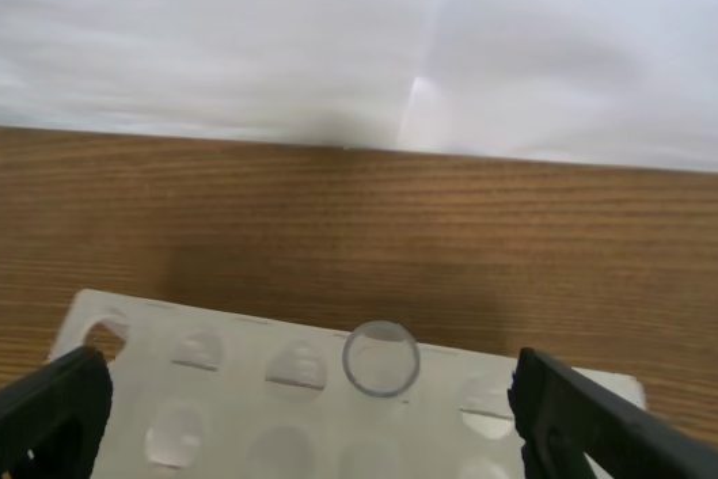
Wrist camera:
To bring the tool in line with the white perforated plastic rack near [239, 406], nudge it left.
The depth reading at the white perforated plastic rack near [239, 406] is 134 millimeters.
